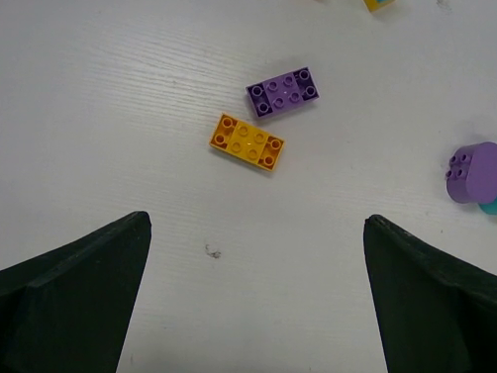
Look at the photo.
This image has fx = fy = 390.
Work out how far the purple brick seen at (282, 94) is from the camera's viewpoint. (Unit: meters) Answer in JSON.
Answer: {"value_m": 0.357}
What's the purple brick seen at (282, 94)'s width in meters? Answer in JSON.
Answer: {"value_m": 0.032}
